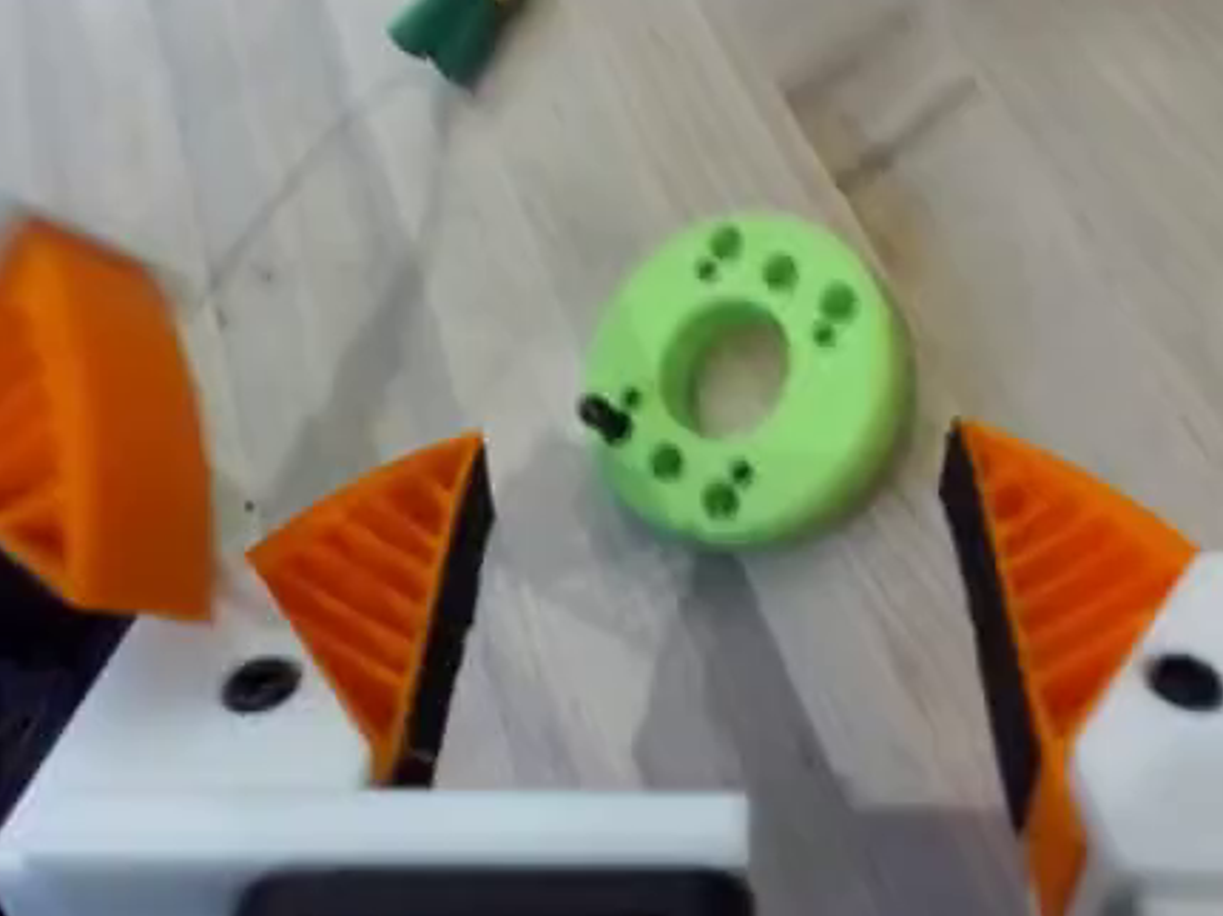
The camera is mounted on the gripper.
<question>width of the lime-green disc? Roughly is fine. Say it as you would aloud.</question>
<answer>eighty-seven millimetres</answer>
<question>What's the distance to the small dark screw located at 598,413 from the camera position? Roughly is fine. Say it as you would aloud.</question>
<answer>two hundred seventy-three millimetres</answer>
